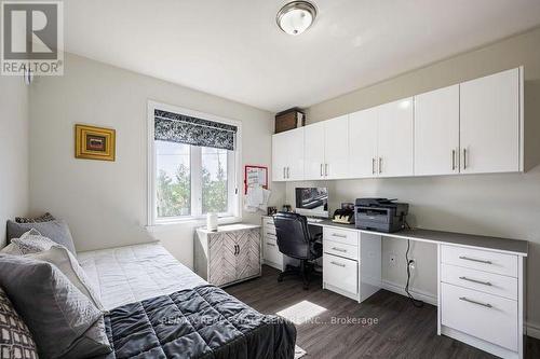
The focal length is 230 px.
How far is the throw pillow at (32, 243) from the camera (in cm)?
134.3
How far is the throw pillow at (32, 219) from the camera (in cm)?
196.9
